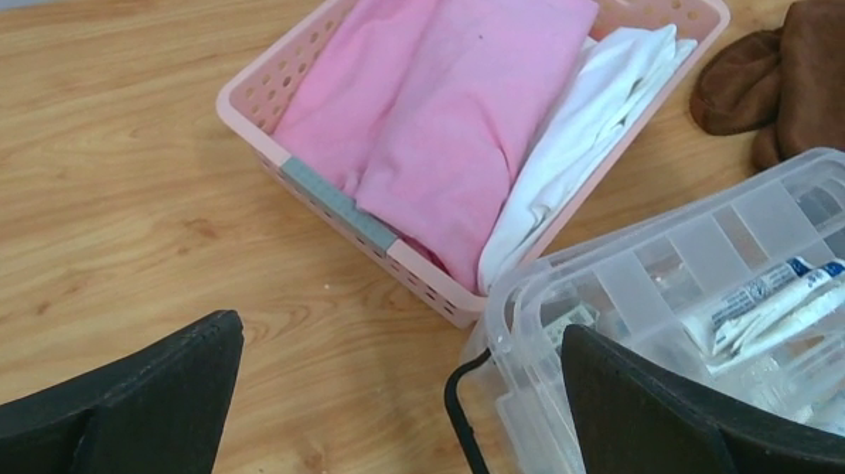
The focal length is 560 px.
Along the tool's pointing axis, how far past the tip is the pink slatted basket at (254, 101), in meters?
0.223 m along the approach axis.

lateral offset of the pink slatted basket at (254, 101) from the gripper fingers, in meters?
I'd say 0.099 m to the left.

